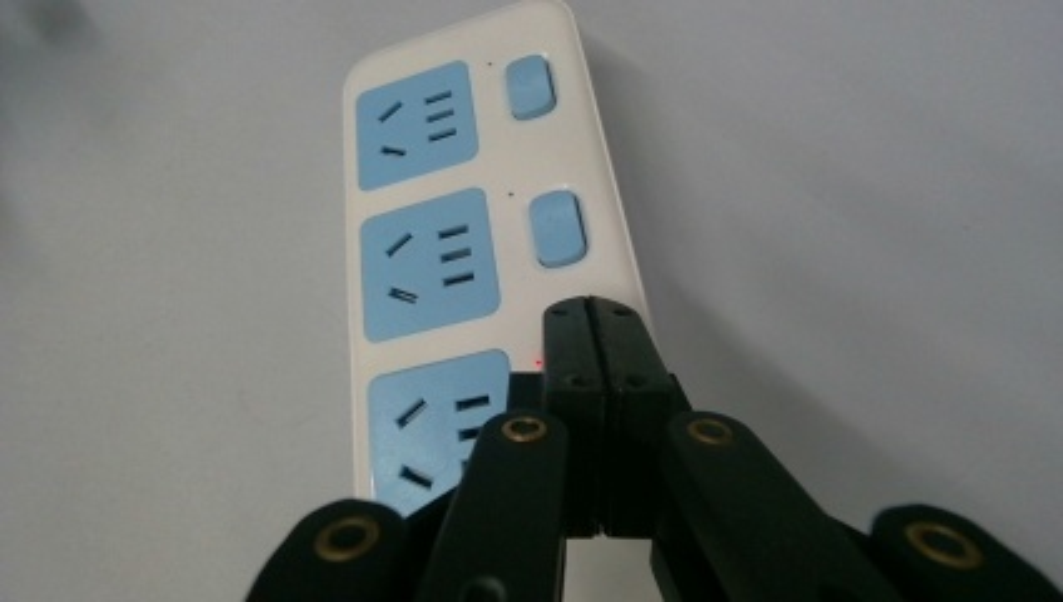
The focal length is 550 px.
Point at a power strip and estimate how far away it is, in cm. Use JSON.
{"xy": [427, 227], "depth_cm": 13.4}
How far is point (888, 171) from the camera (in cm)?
13.8
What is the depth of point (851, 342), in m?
0.13
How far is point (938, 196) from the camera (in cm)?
13.3
